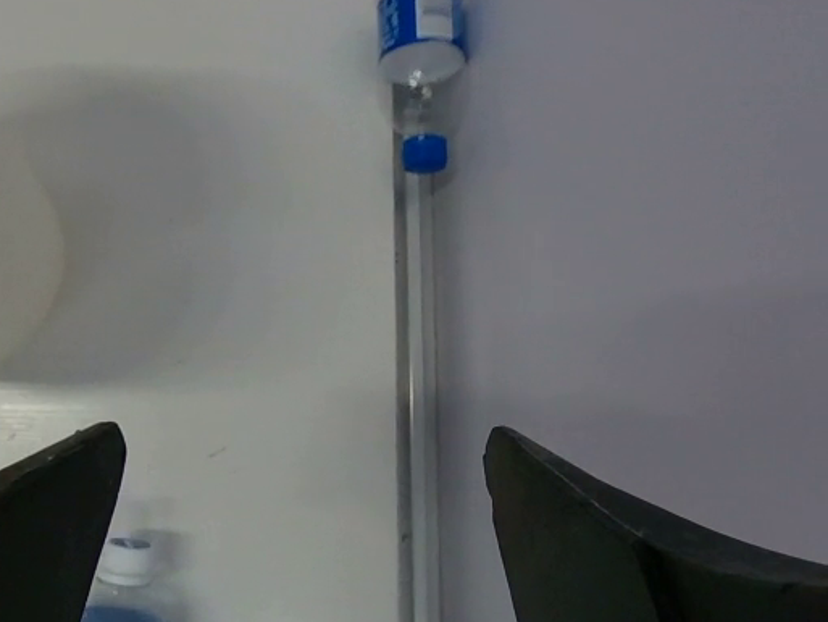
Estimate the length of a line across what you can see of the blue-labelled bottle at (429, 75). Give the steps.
Real size ≈ 4.6 cm
Edges: (385, 77), (454, 75)
Apparent size = √((454 - 385)² + (77 - 75)²) = 69 px
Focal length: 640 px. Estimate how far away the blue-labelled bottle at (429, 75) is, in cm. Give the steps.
Distance = focal length · real size / apparent size = 640 · 4.6 / 69 = 42.7 cm
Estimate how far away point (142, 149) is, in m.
0.422
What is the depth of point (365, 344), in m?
0.440
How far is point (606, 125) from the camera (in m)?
0.282
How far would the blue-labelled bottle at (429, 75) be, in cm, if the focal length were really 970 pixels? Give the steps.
Distance = focal length · real size / apparent size = 970 · 4.6 / 69 = 64.7 cm
